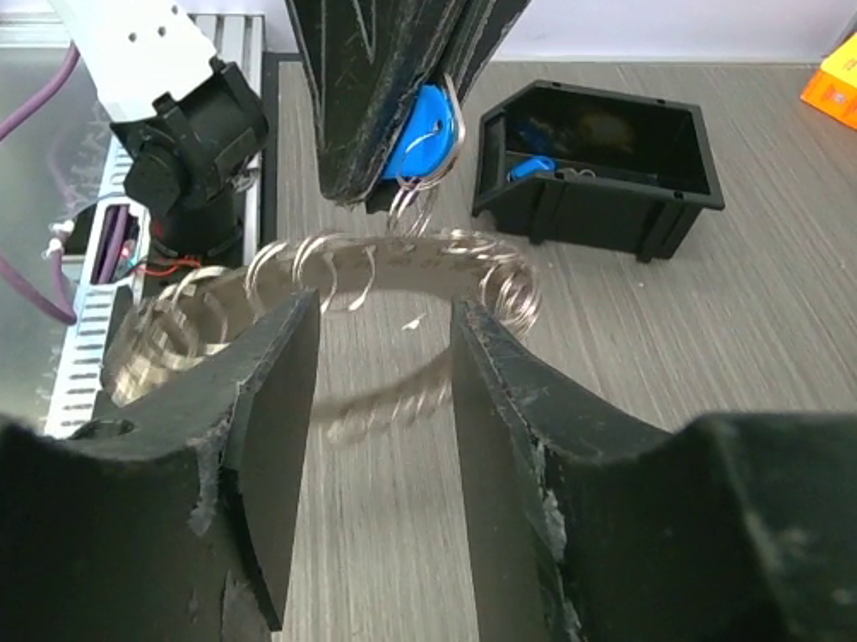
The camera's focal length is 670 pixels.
Let's figure out how wide the black bin at <628, 141> is. Give it in cm. Tell me briefly.
From the image, the width of the black bin at <628, 141> is estimated at 13 cm.
Give the true size of the black bin at <628, 141> along its longest axis. Give it in cm. Tell me briefly.
The physical length of the black bin at <628, 141> comes to roughly 19 cm.
From where this photo was taken, how far away is the black bin at <628, 141>? Give it in cm. Tell me briefly.
Measured from the camera, the black bin at <628, 141> is 59 cm away.
